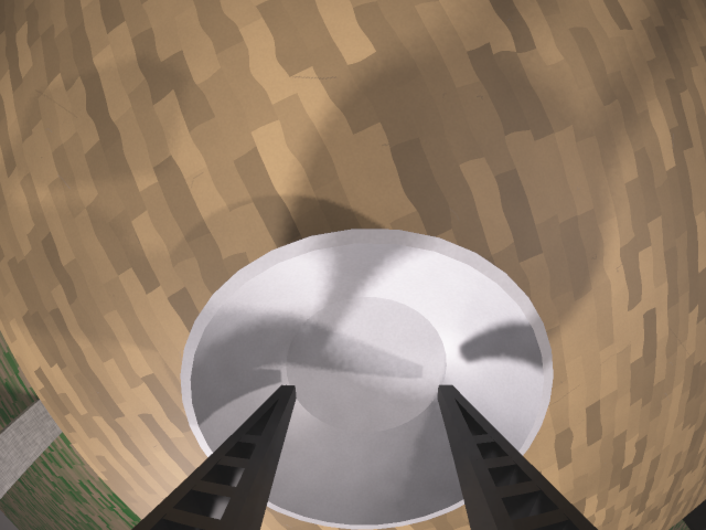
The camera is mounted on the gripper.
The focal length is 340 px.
Question: To aim at the spot at pixel (65, 125), must I shift up or down in what my camera sees?
Answer: up

Question: 2.1 cm forward along the gripper axis — would that still leave it short of the spot at pixel (557, 66)? Reply YES or NO.
Answer: NO

Question: For the fingertips to meet the bowl located at (367, 369), what sideways, vertical and forward/back shift is required in cm? Roughly is fine.
Answer: right by 0 cm, up by 0 cm, forward by 1 cm

Question: How far in front of the end effector tip, along its axis, is the spot at pixel (461, 156) in cm? Roughly is fine.
Answer: 1 cm

Question: sideways move needed to align with the spot at pixel (461, 156) in cm? Roughly is fine.
Answer: right by 3 cm

Question: Relative to the claw's center line in the wrist camera, how far up or down is the spot at pixel (557, 66) in cm? Roughly is fine.
Answer: up by 10 cm

